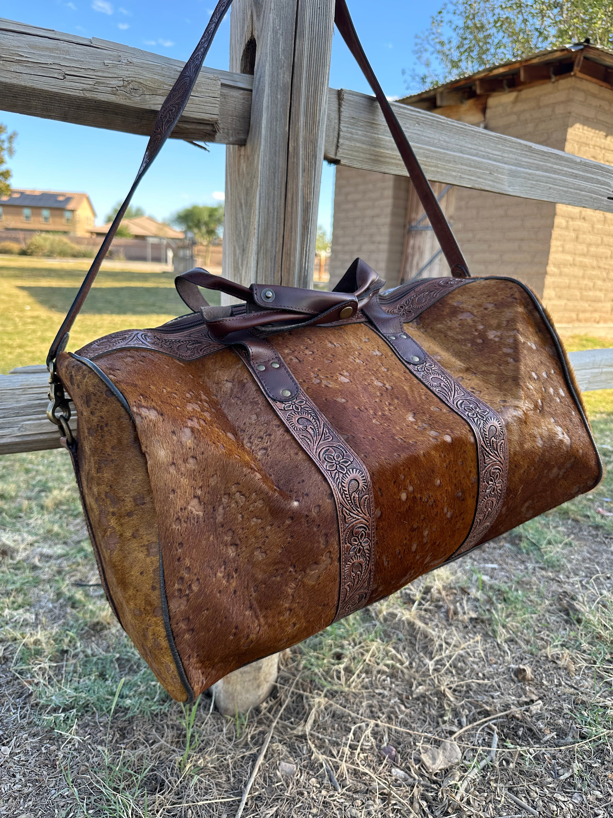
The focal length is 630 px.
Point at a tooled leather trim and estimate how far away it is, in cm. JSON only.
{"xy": [342, 490], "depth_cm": 49.6}
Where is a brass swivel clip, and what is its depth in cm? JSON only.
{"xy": [59, 405], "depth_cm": 49.9}
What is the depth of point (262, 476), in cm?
49.0
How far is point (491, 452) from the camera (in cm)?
59.1
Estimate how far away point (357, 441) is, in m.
0.528
